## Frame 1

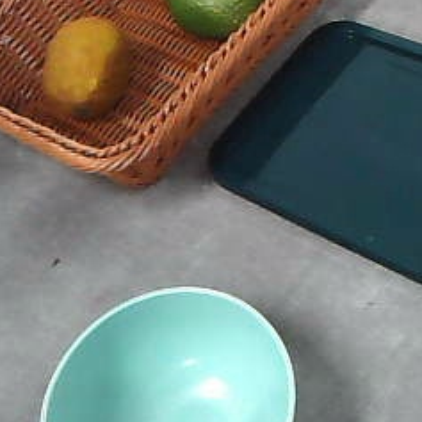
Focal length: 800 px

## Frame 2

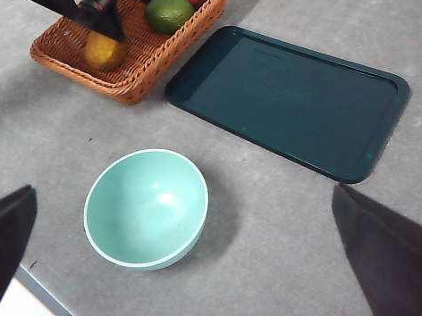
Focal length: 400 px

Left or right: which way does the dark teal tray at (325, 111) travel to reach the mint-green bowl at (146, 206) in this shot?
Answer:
left
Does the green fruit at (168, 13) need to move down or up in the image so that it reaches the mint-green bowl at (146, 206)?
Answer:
down
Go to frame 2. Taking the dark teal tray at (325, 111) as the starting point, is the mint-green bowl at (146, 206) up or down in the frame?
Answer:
down
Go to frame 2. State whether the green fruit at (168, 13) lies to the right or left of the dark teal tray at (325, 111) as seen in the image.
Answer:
left
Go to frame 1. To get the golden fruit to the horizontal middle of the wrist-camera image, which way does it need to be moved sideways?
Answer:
right
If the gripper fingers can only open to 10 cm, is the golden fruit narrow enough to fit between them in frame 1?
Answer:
yes
